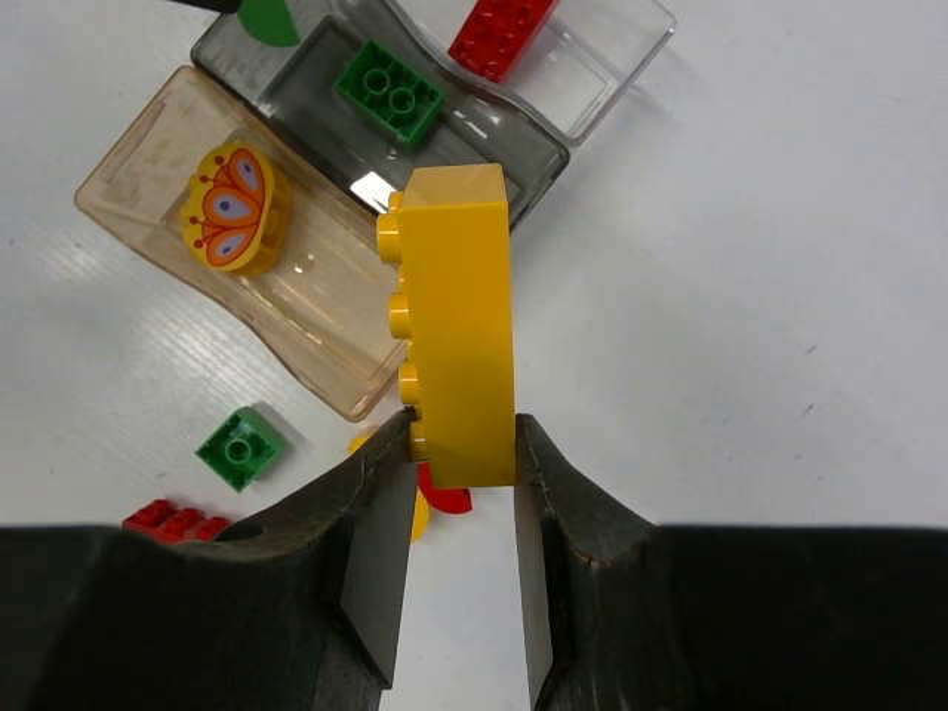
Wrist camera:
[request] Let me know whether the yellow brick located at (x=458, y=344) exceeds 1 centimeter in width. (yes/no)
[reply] Yes
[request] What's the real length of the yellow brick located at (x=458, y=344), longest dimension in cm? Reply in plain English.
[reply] It measures roughly 7 centimeters.
